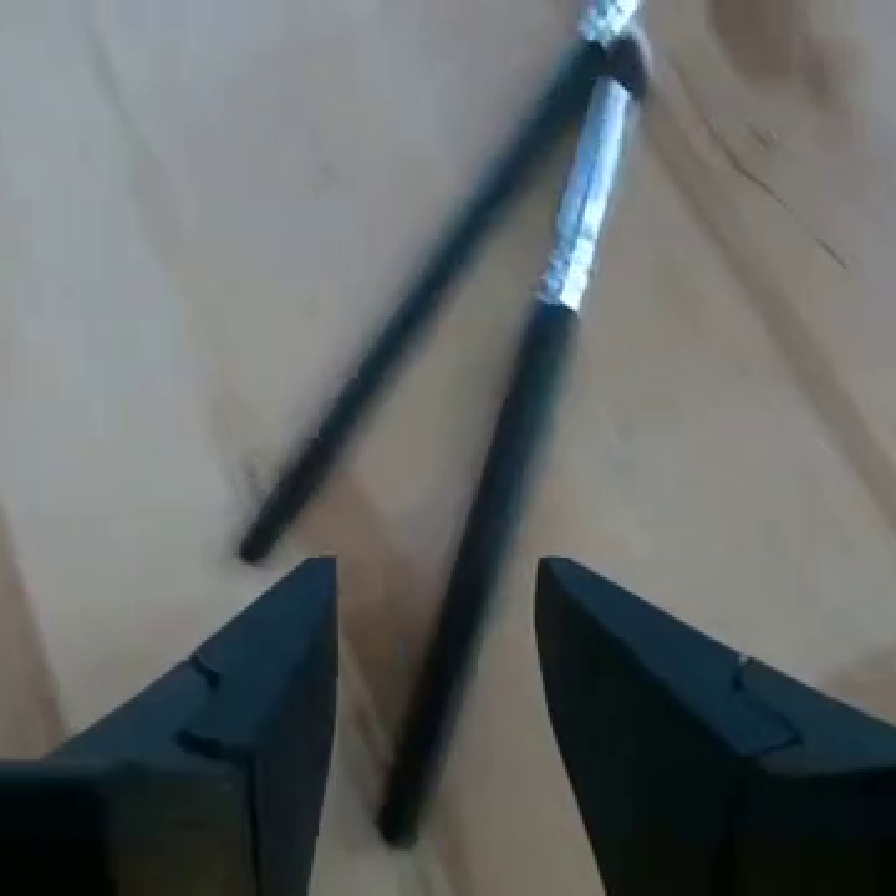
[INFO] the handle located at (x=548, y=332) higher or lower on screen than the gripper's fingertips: Higher.
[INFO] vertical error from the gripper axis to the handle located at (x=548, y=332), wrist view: Up: 2.8 cm.
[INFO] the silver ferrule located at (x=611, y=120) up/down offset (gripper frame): Up: 6.0 cm.
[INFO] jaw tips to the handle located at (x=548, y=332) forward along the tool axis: 3.1 cm.
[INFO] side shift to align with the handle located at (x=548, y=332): Right: 1.7 cm.
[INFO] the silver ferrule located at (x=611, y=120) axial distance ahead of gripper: 5.4 cm.
